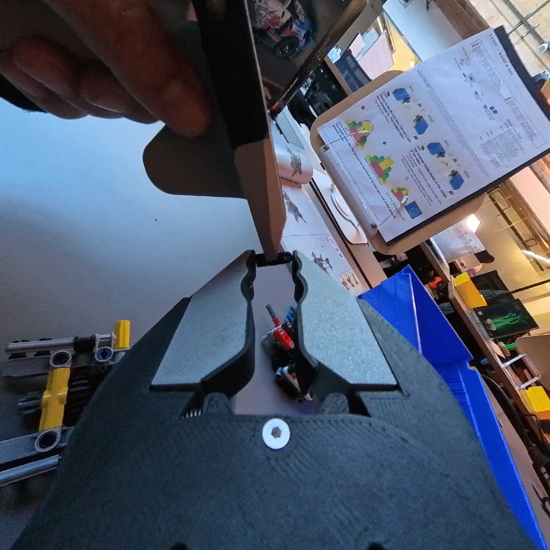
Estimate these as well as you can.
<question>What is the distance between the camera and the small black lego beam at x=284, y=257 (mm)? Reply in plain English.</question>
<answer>The range from the camera to the small black lego beam at x=284, y=257 is 138mm.</answer>
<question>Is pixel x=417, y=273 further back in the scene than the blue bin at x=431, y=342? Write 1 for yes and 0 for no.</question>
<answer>1</answer>
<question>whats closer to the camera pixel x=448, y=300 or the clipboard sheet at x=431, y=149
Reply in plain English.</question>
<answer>Between the clipboard sheet at x=431, y=149 and pixel x=448, y=300, the nearer to the camera turns out to be the clipboard sheet at x=431, y=149.</answer>
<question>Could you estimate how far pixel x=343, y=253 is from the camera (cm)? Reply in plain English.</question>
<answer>The range from the camera to pixel x=343, y=253 is 49cm.</answer>
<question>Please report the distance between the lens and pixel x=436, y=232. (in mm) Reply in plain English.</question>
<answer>Pixel x=436, y=232 is at a depth of 471mm.</answer>
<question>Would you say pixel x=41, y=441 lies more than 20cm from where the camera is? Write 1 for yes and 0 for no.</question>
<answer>0</answer>
